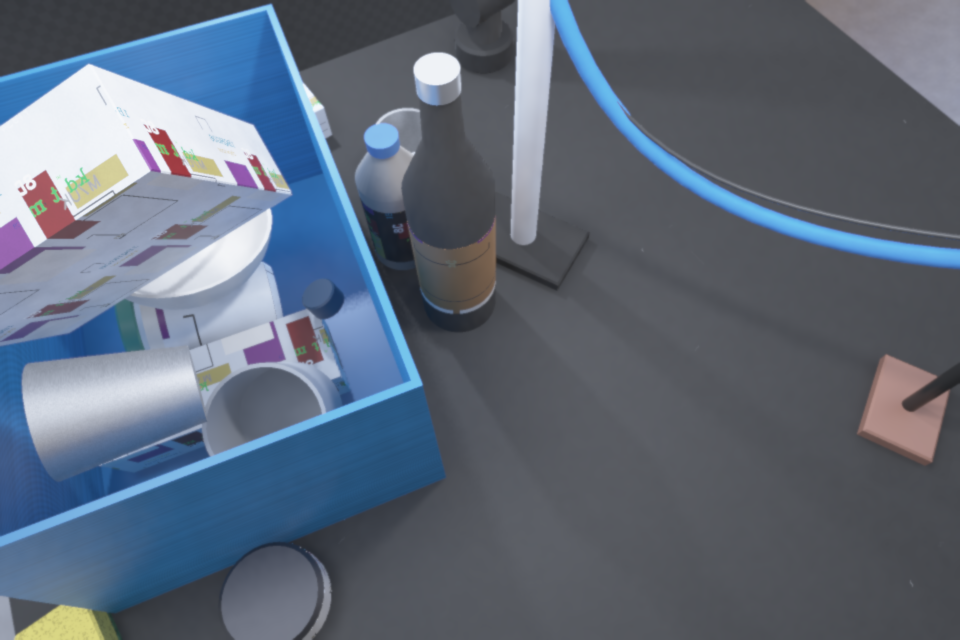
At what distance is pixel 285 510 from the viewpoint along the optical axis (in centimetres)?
50.1

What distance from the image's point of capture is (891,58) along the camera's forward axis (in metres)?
2.169

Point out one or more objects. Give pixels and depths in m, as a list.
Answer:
- box [115,196]: 0.318 m
- bottle [385,196]: 0.602 m

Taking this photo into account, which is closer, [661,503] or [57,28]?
[661,503]

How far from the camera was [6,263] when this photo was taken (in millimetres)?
327

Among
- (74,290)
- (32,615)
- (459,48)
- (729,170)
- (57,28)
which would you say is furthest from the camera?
(57,28)

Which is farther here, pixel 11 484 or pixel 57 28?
pixel 57 28

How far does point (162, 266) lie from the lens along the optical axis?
0.474m

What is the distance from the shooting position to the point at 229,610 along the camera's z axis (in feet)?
1.695

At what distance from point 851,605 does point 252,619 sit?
48.9 cm

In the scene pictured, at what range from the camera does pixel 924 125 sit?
31.15 inches

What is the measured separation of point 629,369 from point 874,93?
1.681 ft

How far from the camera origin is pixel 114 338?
0.672 meters

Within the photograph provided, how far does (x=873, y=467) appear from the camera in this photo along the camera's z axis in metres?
0.595

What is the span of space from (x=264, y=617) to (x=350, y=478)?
0.443 ft

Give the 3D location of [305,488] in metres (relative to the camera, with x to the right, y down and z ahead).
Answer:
(-0.128, 0.124, 0.478)

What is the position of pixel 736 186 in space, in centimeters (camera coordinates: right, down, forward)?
(19.8, -10.3, 50.2)

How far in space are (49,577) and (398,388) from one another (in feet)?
0.876
